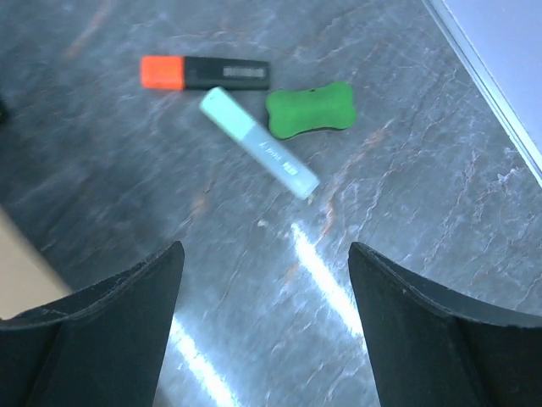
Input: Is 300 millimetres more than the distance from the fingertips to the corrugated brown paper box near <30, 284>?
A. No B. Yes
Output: B
